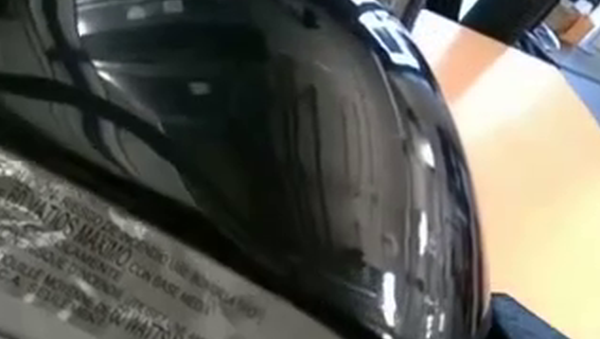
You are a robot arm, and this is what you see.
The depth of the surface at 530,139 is 870 mm.
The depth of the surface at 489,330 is 85 mm.
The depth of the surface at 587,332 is 600 mm.
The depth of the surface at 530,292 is 594 mm.
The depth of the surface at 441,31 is 977 mm.
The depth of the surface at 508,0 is 1274 mm.
